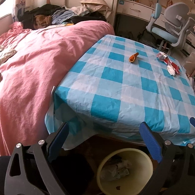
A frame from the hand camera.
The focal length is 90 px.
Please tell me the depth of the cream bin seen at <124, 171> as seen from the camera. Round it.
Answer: I'd say 35 cm.
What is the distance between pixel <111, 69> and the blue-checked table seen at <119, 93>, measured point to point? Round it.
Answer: Best guess: 9 cm.
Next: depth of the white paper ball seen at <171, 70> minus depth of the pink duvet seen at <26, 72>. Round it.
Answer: Just about 9 cm.
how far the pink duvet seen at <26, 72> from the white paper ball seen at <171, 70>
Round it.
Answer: My estimate is 50 cm.
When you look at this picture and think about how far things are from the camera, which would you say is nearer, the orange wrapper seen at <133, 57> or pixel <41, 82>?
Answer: Pixel <41, 82>.
